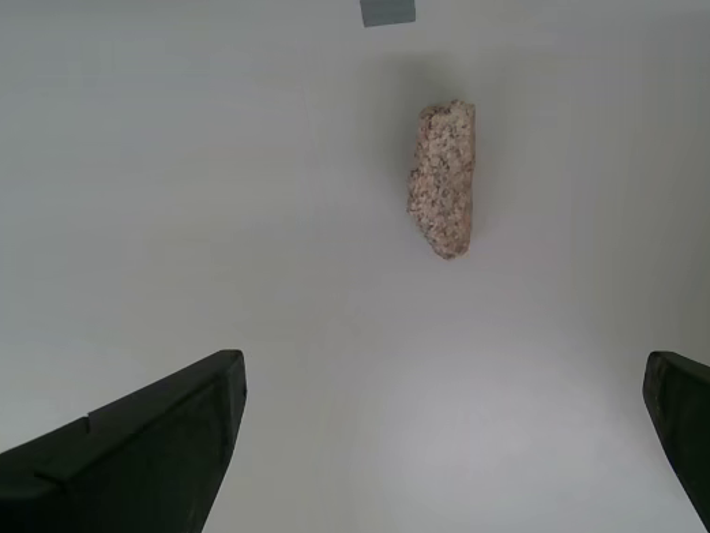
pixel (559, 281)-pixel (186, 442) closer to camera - Pixel (186, 442)
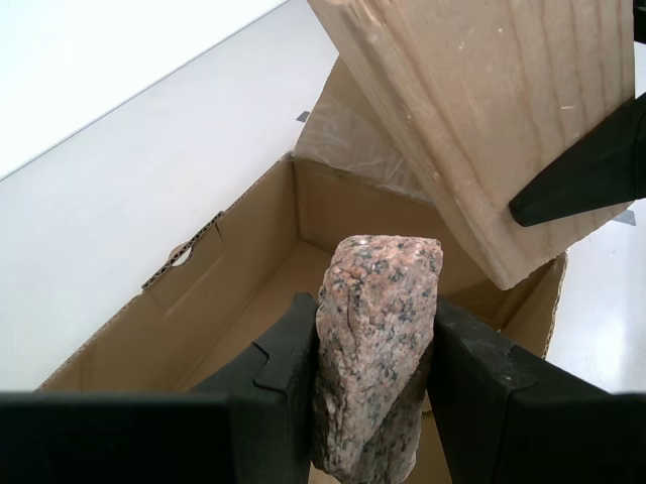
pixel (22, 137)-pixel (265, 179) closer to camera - Pixel (265, 179)
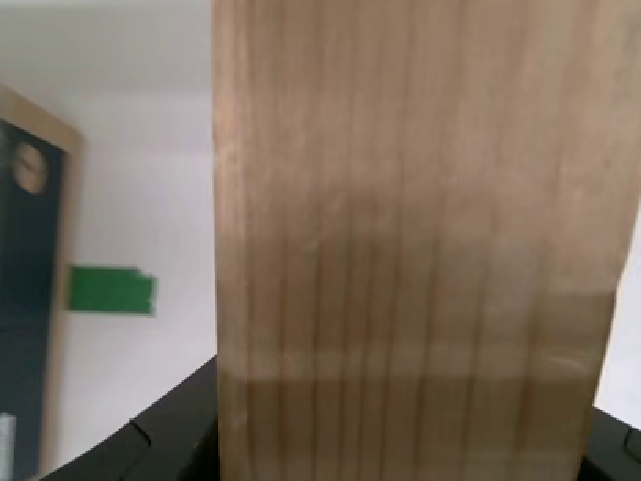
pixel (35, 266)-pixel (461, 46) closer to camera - Pixel (461, 46)
